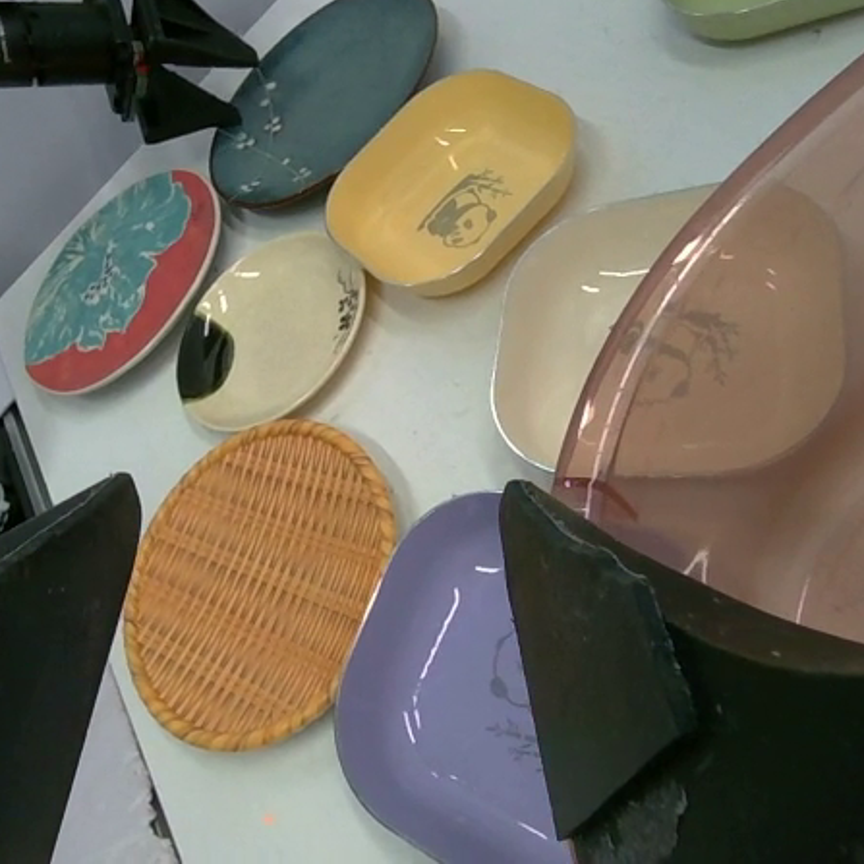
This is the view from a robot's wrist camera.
Query: Robot hand: nearer to the yellow rounded-square plate @ (462, 172) or to the woven-look orange round plate @ (261, 559)?
[A] the yellow rounded-square plate
[B] the woven-look orange round plate
Result: B
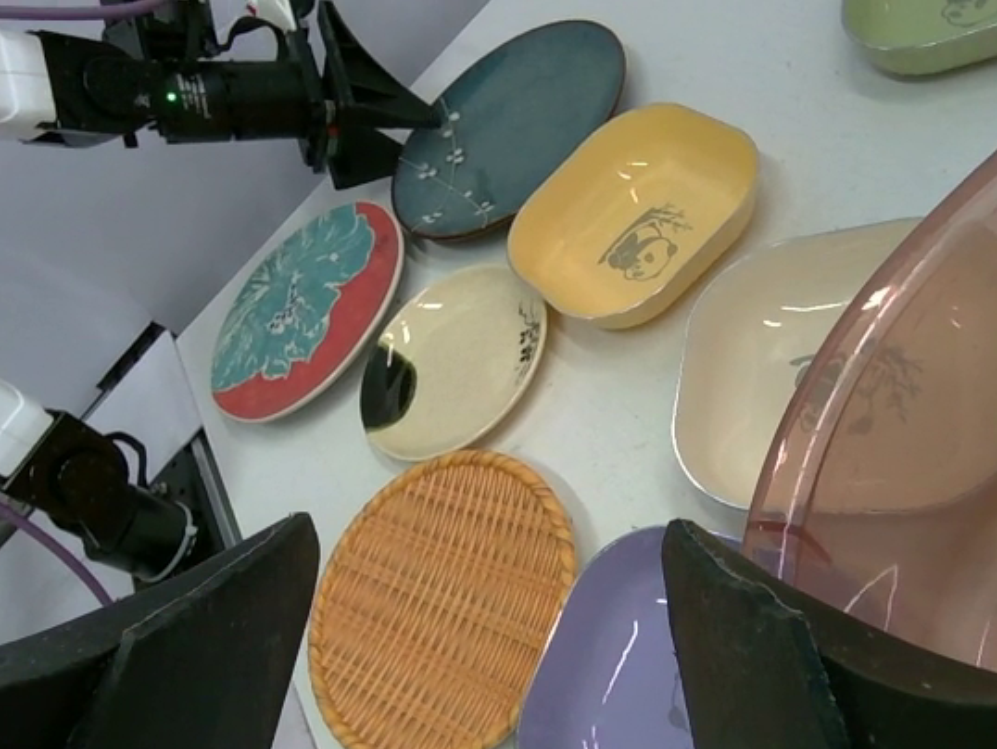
Query: Robot hand: nearer to the woven-look orange round plate @ (451, 573) or to the yellow rounded-square plate @ (649, 203)?
[A] the woven-look orange round plate
[B] the yellow rounded-square plate
Result: A
